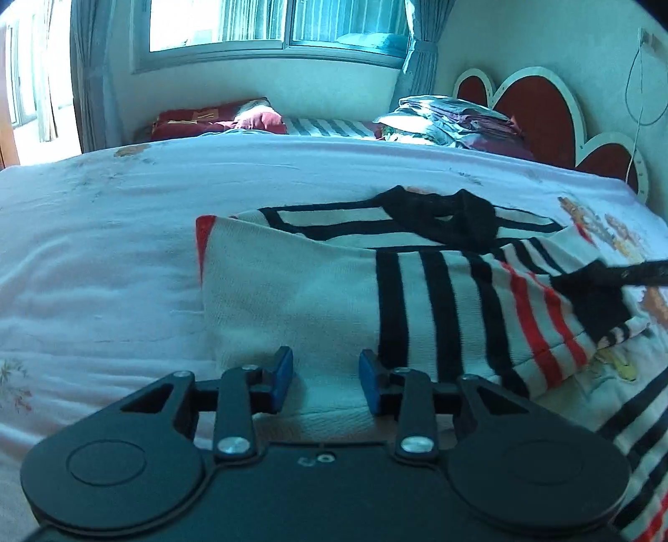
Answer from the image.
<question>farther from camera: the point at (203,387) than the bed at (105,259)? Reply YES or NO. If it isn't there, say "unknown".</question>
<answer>NO</answer>
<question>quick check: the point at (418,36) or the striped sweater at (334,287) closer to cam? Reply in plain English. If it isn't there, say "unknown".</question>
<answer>The point at (418,36) and the striped sweater at (334,287) differ in depth, and the closer of them is the striped sweater at (334,287).</answer>
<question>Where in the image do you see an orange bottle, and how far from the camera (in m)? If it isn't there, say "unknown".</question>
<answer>unknown</answer>
